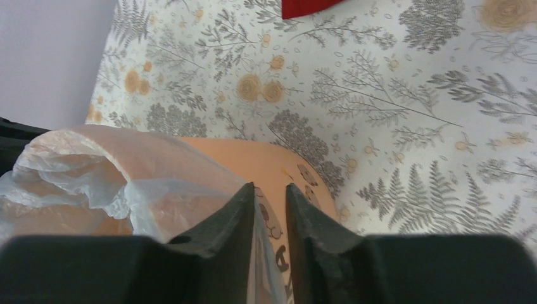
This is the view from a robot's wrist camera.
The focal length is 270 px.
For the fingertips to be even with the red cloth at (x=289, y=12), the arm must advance 0.28 metres.
